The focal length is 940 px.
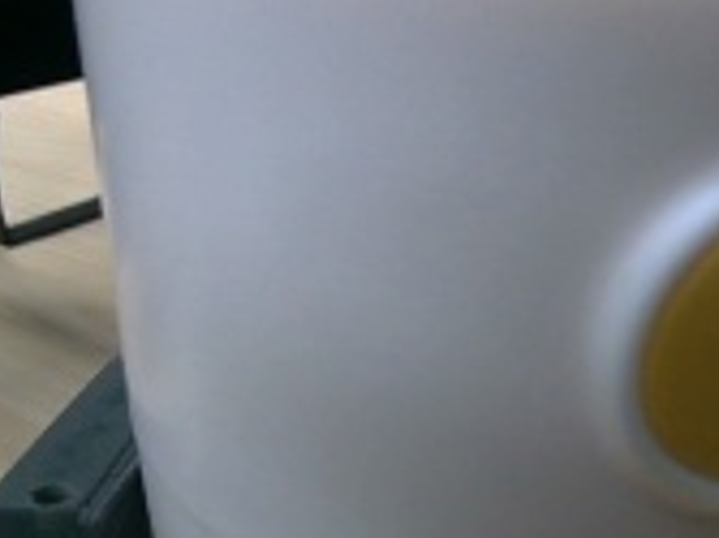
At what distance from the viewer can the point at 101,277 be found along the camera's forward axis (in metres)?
0.452

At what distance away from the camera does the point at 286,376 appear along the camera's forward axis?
0.055 metres

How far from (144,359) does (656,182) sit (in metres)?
0.038

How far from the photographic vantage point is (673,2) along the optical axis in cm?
4.1

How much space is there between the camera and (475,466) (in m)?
0.052

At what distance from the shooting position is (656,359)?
0.048 m

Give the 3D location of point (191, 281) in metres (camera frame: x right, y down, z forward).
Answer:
(-0.010, 0.001, 0.057)

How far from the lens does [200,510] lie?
6.5 cm

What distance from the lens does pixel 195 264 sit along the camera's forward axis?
0.056 meters

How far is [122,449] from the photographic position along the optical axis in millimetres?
81

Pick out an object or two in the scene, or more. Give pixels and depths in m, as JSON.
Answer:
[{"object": "white lid", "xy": [411, 286], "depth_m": 0.049}]

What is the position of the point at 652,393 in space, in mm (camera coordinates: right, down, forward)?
(16, 7, 49)

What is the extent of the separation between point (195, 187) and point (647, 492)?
0.031 m

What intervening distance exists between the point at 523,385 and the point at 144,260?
0.086ft

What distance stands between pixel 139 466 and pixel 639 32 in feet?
0.184
